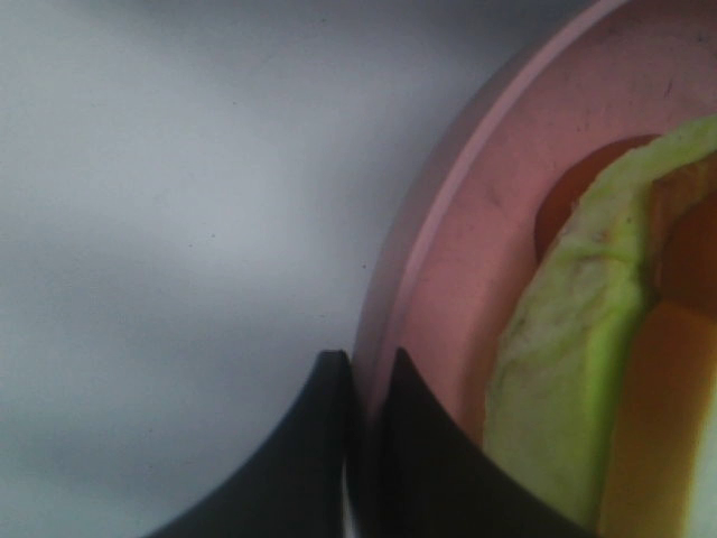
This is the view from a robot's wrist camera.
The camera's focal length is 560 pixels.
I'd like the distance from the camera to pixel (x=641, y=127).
about 0.150 metres

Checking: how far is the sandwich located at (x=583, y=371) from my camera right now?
about 0.126 metres

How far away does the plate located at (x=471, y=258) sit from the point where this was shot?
about 0.140 metres

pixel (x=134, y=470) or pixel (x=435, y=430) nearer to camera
pixel (x=435, y=430)

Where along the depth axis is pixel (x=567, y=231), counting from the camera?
about 0.137 metres

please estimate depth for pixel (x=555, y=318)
about 0.132 metres

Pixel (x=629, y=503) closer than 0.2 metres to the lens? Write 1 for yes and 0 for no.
1

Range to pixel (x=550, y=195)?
about 0.145 metres

